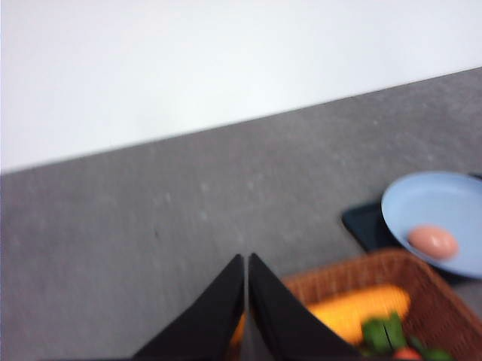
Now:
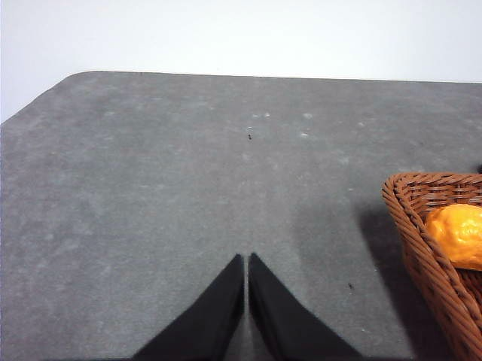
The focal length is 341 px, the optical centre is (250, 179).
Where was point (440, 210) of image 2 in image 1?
hidden
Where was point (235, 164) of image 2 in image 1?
[148, 278]
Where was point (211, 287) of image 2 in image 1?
on the gripper
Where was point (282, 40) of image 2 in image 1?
[164, 106]
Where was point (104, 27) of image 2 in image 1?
out of view
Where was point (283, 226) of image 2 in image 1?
hidden
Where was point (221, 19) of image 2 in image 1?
[99, 102]
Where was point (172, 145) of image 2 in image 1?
[86, 271]
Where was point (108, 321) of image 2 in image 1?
out of view
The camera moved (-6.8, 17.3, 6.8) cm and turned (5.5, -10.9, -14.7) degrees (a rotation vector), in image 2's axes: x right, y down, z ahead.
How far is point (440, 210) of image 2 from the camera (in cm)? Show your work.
Match in image 1: hidden, so can't triangulate
Estimated depth ≈ 25.9 cm
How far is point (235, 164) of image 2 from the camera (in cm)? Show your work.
Match in image 1: (148, 278)
Lens distortion: small
With the camera's turn undone = (148, 278) rotated by (-5.5, 10.9, 14.7) degrees = (188, 288)
Shift in y = 288 - 164 = 124 px
Pixels from centre = 288 - 179 = 109 px
Depth = (focal length × move down - pixels from centre × move ahead) / shift = (341 × 17.3 - 109 × 6.8) / 124 = (5899.3 - 741.2) / 124 = 5158.1 / 124 = 41.6 cm
